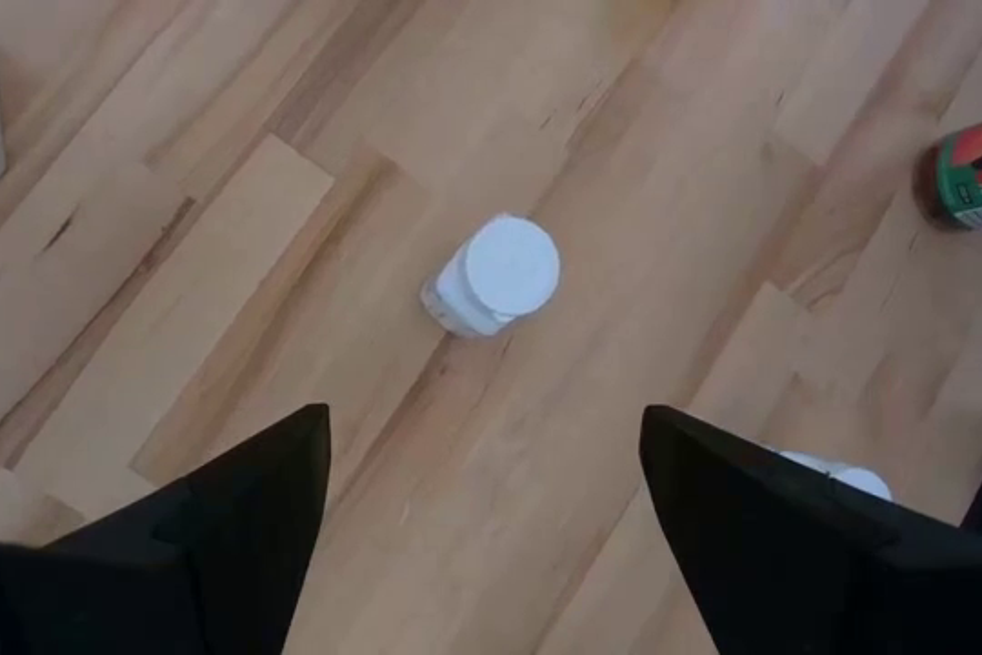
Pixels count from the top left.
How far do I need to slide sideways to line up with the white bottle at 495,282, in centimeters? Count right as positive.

1.1

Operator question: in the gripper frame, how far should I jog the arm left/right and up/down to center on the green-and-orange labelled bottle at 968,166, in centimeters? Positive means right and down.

29.1, -3.1

